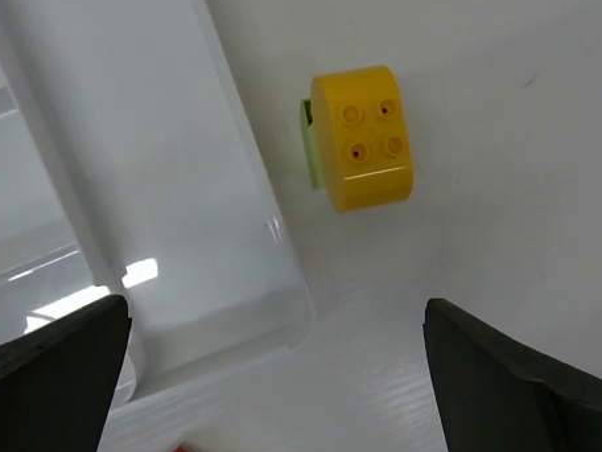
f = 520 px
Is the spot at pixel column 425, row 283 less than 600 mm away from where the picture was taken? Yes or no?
Yes.
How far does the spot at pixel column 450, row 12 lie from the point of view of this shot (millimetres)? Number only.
306
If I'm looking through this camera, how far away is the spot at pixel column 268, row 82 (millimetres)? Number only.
290
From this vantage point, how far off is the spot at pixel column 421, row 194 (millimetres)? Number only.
301
